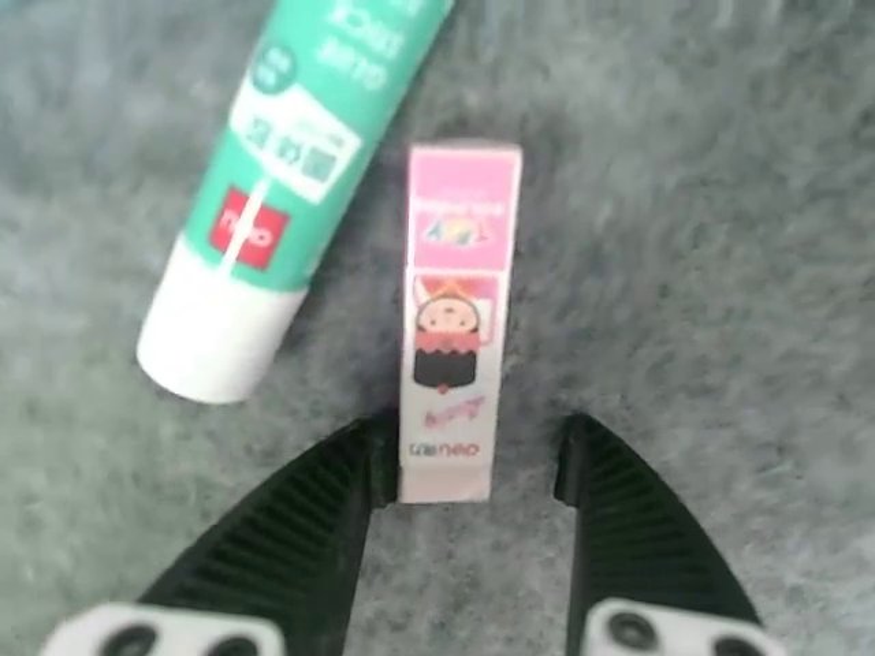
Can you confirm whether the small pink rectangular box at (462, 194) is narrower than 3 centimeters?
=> Yes.
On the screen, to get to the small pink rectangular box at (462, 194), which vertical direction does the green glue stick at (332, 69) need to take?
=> Down.
